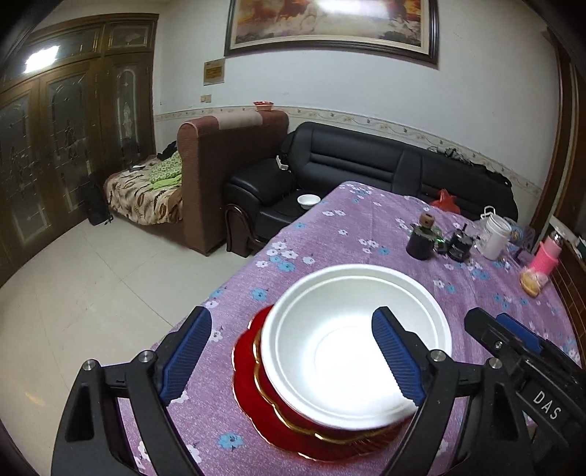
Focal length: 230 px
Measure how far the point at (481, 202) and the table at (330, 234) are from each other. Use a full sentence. The distance of the point at (481, 202) from the table at (330, 234) is about 1.46m.
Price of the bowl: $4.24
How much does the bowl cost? The bowl costs $4.24.
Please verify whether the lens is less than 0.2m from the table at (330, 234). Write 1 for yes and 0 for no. 0
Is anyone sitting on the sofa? No, nobody is sitting on the sofa.
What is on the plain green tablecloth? The tablecloth is actually purple with flowers, and it holds a large white bowl, among other things.
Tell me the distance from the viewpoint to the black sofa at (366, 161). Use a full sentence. From the lens, the black sofa at (366, 161) is about 1.43m away.
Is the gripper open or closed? It is open.
